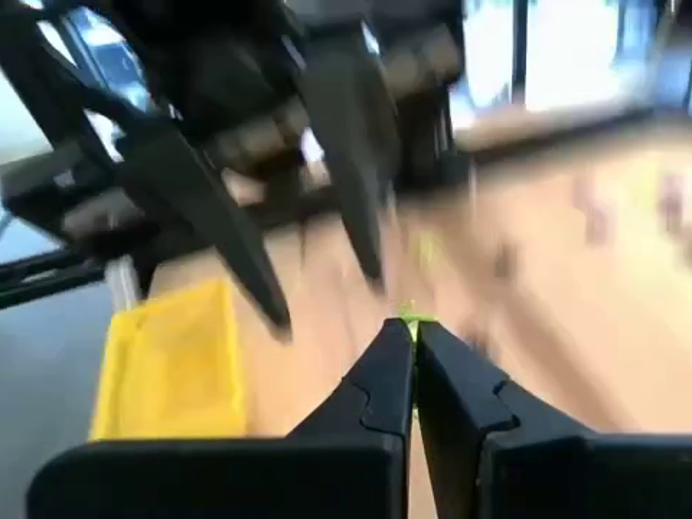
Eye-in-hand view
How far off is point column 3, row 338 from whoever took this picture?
~76.3 in

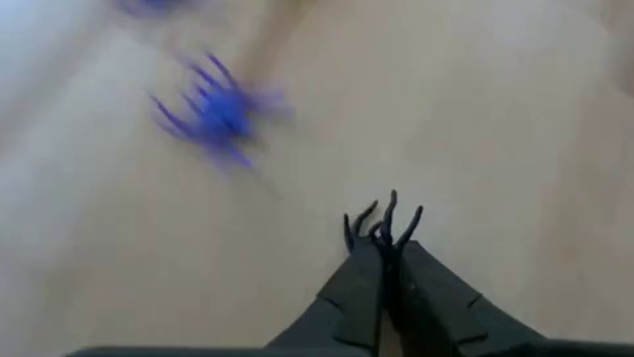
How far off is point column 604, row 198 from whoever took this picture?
~4.1 in

